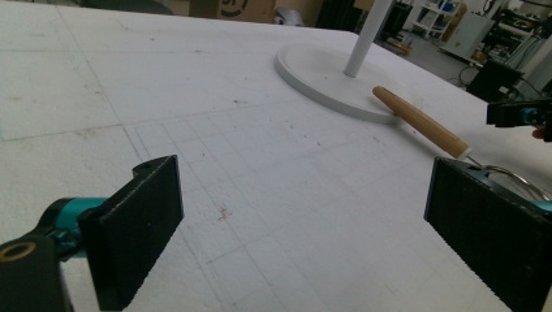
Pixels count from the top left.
Prompt: Tell me by how much the spot at (527, 70) is farther from the camera than the spot at (138, 247). Answer in a sentence.
Response: The gap is 264.9 cm.

Prompt: Is the spot at (284, 100) farther from the camera than the spot at (253, 211), or is it the other way around? Answer in a sentence.
Response: That's the spot at (284, 100).

Prompt: Compute the depth of the spot at (453, 115) in camera coordinates. Answer in a sentence.
Response: It's about 42.5 cm away.

Prompt: what is distance of the spot at (159, 172) to the camera
Answer in a sentence.
Response: That's 7.8 cm.

